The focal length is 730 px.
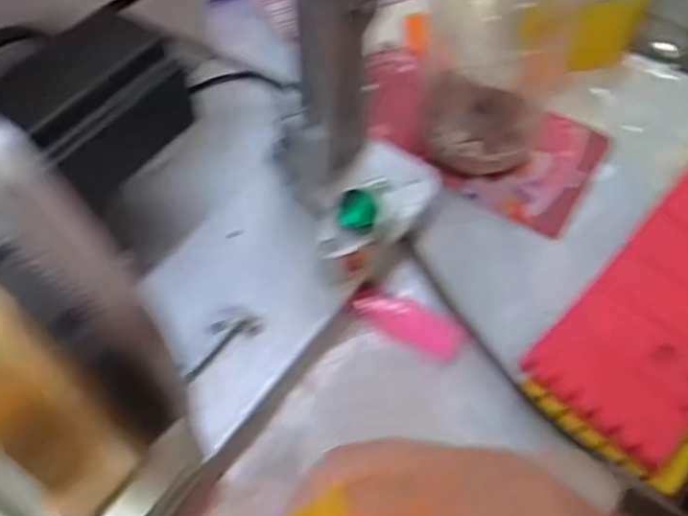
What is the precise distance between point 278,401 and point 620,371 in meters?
0.163

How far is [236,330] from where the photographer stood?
353 mm

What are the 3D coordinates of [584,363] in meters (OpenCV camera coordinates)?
(0.114, 0.050, 0.341)

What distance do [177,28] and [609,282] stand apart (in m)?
0.271

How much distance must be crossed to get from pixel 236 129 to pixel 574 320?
0.222m

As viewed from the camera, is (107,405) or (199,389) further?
(199,389)

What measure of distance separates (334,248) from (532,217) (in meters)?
0.131

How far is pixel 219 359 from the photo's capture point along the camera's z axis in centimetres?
34.8

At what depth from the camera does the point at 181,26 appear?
404 millimetres

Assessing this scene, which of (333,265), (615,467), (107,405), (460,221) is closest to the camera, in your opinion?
(107,405)

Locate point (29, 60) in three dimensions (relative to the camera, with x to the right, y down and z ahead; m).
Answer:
(-0.134, -0.084, 0.309)

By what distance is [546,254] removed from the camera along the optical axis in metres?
0.409

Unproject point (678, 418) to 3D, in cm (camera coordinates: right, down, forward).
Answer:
(15.2, 7.2, 32.7)

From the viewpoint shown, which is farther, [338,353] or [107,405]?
[338,353]

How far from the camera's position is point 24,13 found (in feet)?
1.071

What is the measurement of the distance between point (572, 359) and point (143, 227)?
22.9 cm

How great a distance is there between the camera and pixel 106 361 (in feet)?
0.595

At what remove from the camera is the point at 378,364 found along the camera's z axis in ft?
1.210

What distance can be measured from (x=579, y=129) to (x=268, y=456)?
277mm

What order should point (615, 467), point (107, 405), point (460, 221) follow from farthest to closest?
point (460, 221), point (615, 467), point (107, 405)

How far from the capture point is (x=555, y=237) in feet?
1.342

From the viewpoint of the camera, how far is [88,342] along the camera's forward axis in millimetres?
177

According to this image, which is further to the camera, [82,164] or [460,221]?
[460,221]
